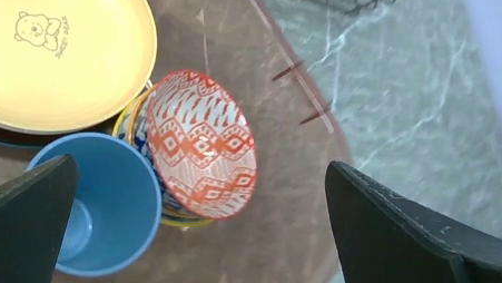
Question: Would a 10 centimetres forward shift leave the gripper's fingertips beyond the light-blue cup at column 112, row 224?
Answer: Yep.

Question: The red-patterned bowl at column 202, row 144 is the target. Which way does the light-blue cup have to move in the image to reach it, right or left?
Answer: Right.

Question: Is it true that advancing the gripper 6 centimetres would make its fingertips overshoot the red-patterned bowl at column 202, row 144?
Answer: Nope.

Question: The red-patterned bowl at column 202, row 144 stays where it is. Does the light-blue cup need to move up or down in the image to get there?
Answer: Up.

